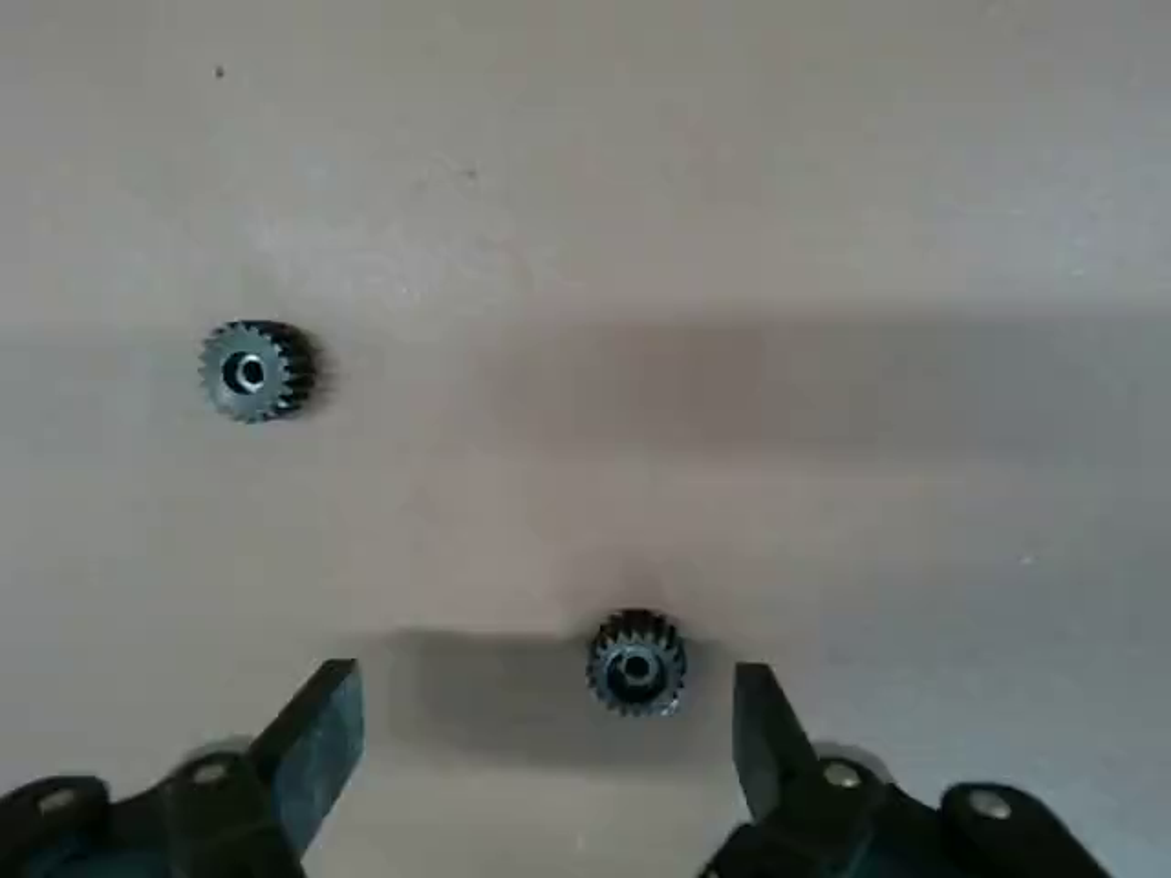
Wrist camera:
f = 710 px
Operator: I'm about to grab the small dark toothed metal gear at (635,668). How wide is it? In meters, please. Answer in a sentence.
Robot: For the small dark toothed metal gear at (635,668), the width is 0.021 meters.
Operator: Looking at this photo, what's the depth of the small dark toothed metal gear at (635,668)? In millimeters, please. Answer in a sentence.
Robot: The estimated depth of the small dark toothed metal gear at (635,668) from the camera is 156 millimeters.
